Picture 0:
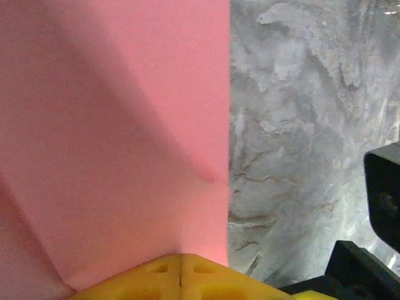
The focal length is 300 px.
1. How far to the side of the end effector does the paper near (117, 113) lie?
left: 1.4 cm
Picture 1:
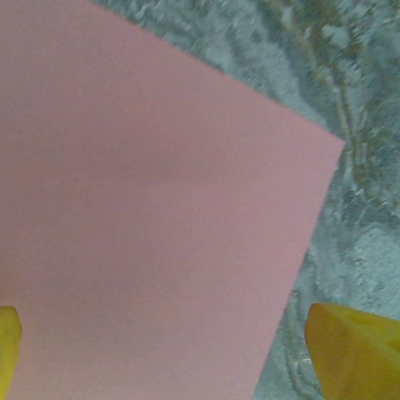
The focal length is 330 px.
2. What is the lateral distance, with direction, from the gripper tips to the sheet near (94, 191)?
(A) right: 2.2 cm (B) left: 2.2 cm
B
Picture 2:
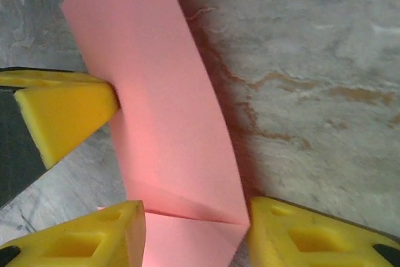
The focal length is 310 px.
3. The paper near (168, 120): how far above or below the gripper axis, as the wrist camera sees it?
up: 1.5 cm
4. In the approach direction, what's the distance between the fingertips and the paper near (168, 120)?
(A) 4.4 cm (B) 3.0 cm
B
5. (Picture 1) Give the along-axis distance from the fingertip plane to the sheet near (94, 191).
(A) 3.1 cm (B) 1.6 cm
A
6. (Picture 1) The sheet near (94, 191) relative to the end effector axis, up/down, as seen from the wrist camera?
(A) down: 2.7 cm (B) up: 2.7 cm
B
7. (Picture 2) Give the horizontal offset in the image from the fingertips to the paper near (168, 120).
left: 1.0 cm
